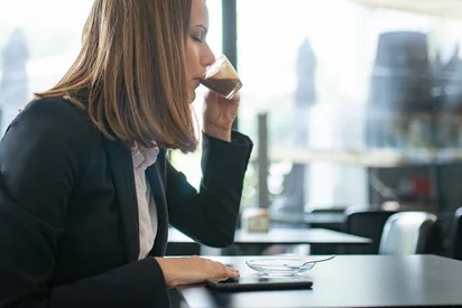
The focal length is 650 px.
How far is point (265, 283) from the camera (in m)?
1.016
